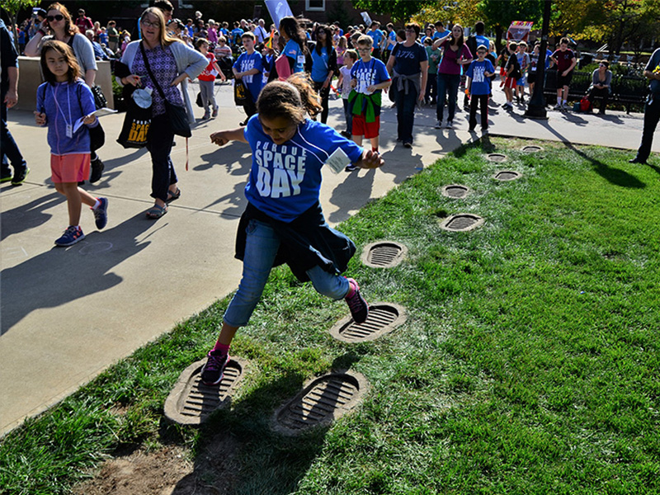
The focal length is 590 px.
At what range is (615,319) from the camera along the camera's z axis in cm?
405

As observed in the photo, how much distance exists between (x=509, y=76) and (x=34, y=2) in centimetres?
1330

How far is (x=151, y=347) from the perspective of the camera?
370 centimetres

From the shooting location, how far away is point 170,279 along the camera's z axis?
469 cm

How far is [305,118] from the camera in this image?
10.9 ft

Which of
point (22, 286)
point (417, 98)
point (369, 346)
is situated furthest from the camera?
point (417, 98)

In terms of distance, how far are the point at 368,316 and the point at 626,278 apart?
2150 millimetres

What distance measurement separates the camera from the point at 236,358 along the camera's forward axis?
12.0 feet

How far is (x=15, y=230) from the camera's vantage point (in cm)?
562

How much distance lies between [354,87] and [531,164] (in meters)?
2.67

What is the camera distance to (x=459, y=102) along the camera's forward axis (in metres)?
15.3

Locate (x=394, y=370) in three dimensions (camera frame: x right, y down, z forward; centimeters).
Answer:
(38, 73, 353)

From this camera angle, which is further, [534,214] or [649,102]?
[649,102]

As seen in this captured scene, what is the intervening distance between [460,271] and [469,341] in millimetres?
1135

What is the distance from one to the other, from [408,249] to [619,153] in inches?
217

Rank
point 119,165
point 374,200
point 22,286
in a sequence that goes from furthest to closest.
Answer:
point 119,165 > point 374,200 > point 22,286

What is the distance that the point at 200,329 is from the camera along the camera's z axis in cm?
396

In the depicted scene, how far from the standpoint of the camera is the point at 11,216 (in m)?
5.99

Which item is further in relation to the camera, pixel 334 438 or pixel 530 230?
pixel 530 230

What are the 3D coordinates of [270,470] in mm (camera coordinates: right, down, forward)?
(-277, 1032, 2752)

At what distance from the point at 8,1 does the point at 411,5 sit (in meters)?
15.6

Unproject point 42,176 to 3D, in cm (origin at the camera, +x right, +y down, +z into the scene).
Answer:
(-355, -87, 734)

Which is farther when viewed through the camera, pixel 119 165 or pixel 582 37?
pixel 582 37
